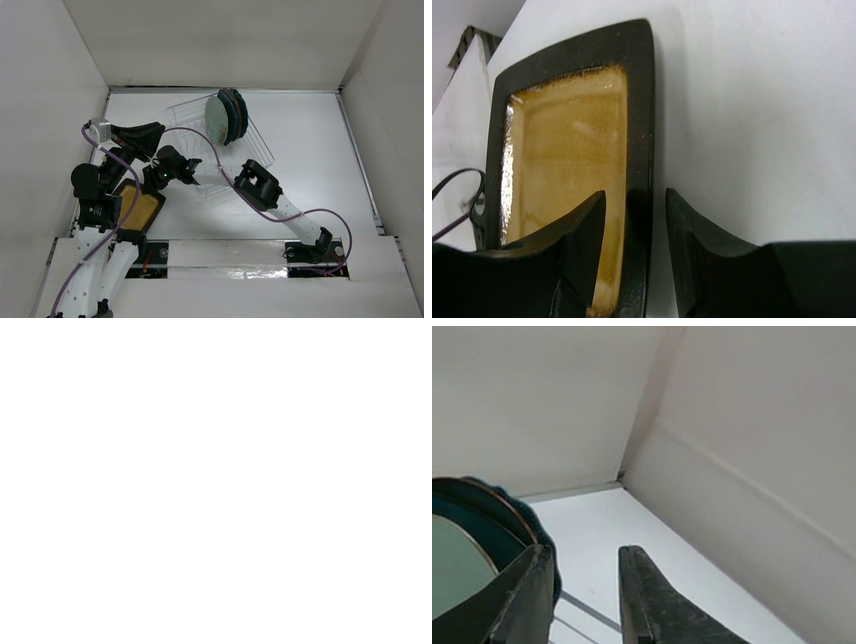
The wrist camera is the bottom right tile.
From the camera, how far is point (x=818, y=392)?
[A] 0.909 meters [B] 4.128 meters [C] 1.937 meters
[A]
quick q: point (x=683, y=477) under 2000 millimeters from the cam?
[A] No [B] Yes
[B]
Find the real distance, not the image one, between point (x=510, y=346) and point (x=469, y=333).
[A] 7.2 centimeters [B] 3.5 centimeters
[A]
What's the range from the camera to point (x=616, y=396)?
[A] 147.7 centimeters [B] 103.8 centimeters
[B]
